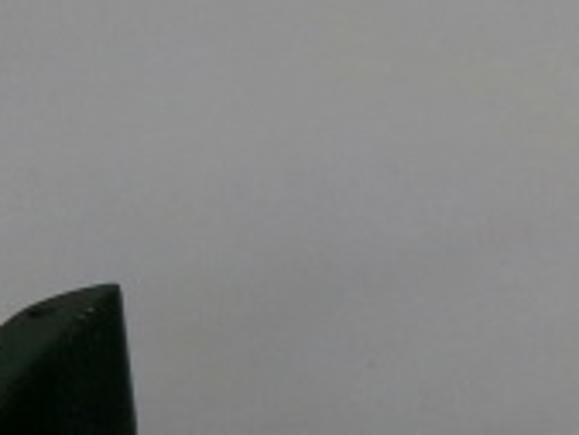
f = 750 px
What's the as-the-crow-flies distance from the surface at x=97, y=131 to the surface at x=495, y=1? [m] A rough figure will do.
0.17
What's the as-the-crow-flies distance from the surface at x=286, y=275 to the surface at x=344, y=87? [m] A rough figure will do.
0.09
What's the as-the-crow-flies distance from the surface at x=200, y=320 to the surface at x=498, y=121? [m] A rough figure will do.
0.13
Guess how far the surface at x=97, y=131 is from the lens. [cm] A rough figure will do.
25
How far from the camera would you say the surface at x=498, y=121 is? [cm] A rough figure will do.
25
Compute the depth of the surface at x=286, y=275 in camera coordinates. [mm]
204
